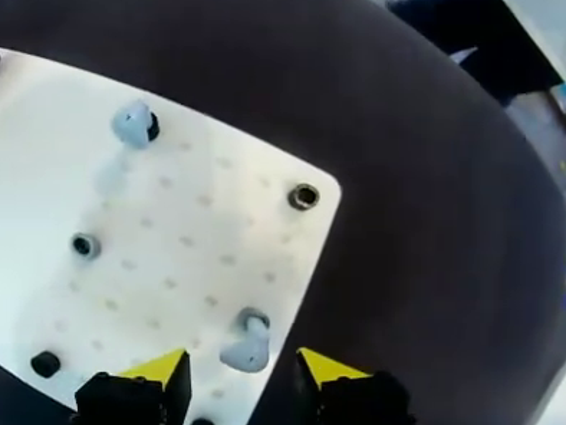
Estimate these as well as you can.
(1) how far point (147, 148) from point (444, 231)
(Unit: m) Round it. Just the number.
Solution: 0.18
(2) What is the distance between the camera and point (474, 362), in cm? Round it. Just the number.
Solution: 17
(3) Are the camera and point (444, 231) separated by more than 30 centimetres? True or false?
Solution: False.
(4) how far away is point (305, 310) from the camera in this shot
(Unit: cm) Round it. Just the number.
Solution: 14
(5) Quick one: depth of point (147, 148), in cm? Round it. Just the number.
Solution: 13
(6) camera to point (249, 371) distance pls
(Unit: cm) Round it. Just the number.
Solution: 9
